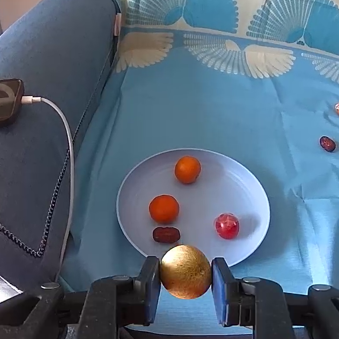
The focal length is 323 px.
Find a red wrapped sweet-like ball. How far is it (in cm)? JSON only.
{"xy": [226, 224], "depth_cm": 39.7}
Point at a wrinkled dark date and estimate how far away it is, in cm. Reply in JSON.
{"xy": [166, 234], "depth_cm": 39.0}
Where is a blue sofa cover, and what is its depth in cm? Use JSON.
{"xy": [326, 244], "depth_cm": 41.2}
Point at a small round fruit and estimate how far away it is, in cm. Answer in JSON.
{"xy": [186, 272], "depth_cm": 14.1}
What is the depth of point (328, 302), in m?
0.09
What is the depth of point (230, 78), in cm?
66.1
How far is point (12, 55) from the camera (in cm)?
38.6
